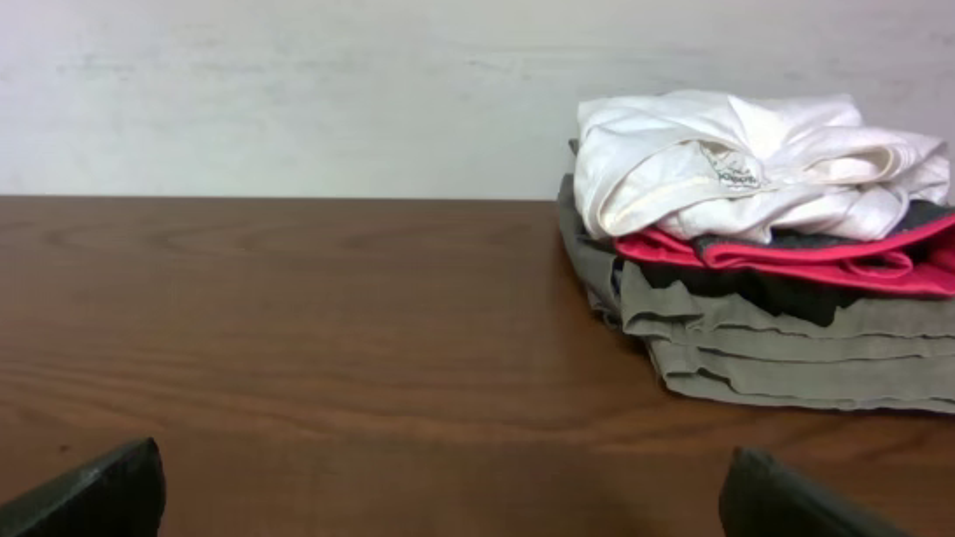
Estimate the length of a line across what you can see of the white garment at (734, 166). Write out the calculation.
Actual size: about 23.6 cm
Opposite edges: (578, 162), (949, 173)
Size in the image = sqrt((949 - 578)^2 + (173 - 162)^2) = 371 px
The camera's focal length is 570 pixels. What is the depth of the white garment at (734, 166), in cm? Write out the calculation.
Depth = focal length * actual size / size in the image = 570 * 23.6 / 371 = 36.3 cm
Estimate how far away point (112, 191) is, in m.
0.656
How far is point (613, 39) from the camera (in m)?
0.526
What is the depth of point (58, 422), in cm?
34.0
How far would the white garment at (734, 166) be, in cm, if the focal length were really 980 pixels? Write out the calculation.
Depth = focal length * actual size / size in the image = 980 * 23.6 / 371 = 62.3 cm
